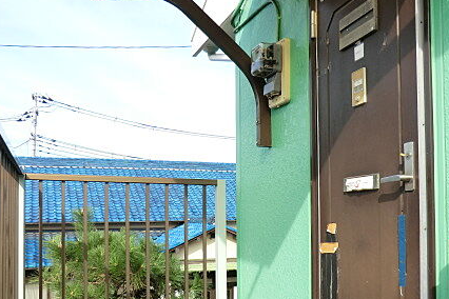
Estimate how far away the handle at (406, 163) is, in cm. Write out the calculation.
Endpoints: (407, 142), (407, 192)
Actual size: about 18.3 cm
Size in the image = 192 - 142 = 50 px
Focal length: about 470 px
Distance = focal length * actual size / size in the image = 470 * 18.3 / 50 = 172.0 cm
